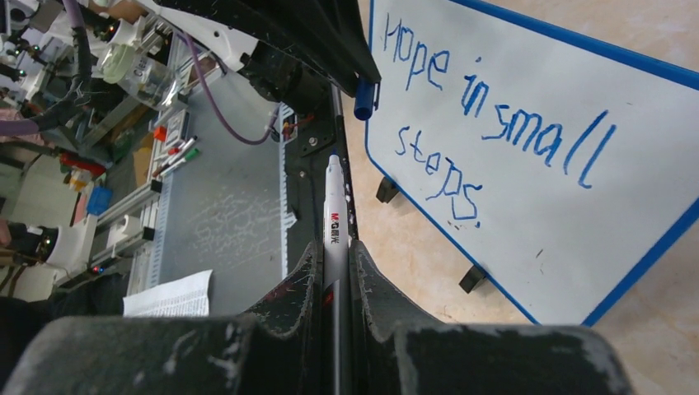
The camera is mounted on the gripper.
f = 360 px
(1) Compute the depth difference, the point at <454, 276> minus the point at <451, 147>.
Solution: about 6.0 centimeters
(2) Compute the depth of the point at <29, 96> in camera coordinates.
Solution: about 246.5 centimeters
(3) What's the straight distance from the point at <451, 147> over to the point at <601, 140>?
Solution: about 12.6 centimeters
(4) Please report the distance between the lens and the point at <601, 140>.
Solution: about 19.7 centimeters
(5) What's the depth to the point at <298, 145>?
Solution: about 58.3 centimeters
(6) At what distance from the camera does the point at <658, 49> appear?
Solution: about 32.7 centimeters
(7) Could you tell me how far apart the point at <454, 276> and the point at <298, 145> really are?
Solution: about 33.2 centimeters
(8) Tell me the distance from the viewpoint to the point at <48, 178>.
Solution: about 402.5 centimeters
